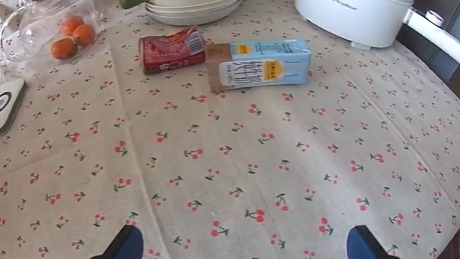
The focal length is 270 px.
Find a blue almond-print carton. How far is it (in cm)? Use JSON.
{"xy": [239, 65], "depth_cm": 27.9}
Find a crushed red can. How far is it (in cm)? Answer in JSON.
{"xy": [182, 49], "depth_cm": 30.1}
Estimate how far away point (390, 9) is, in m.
0.342
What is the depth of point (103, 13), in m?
0.398
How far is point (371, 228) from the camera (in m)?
0.223
